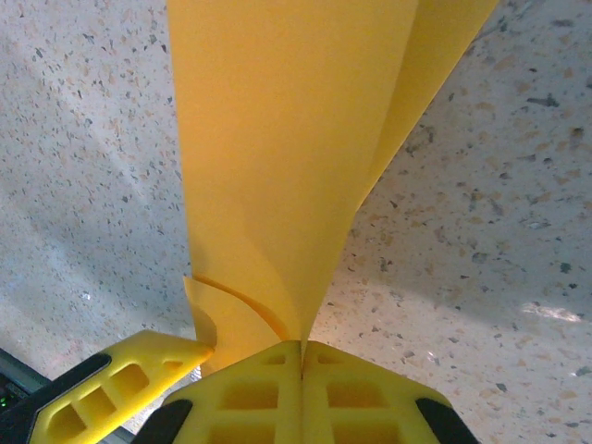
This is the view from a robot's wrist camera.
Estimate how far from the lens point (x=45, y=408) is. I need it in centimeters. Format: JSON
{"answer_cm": 11.8}
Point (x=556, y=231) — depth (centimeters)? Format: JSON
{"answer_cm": 8.1}
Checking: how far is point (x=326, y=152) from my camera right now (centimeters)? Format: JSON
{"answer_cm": 10.0}
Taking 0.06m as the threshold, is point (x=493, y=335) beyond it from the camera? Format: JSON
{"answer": true}
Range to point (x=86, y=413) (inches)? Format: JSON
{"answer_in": 4.8}
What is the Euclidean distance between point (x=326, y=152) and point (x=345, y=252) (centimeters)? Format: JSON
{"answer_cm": 3.2}
